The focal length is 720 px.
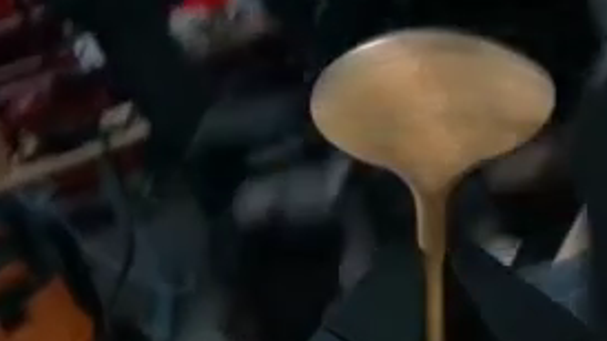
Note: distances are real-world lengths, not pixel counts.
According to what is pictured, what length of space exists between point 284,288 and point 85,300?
8.557ft

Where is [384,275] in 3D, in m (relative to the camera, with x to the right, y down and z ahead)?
(0.010, 0.013, 0.090)

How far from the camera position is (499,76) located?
0.339ft

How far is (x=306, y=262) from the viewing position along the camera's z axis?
22.0 centimetres

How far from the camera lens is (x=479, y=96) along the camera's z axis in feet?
0.34

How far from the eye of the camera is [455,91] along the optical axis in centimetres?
10.4

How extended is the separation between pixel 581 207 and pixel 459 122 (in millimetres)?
72

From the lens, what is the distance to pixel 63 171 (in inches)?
101.44

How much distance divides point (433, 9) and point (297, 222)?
0.07 metres

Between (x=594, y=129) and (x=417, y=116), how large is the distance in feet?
0.28

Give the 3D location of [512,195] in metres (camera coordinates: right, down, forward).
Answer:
(0.059, 0.007, 0.197)

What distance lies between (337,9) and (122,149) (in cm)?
250.5

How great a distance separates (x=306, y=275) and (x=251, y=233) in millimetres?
21

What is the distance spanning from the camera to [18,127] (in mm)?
2757

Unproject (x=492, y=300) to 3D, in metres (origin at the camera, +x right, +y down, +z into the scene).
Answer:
(0.022, 0.015, 0.082)

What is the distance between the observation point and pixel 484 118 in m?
0.10

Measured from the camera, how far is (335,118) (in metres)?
0.11

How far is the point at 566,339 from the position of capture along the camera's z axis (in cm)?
7.0
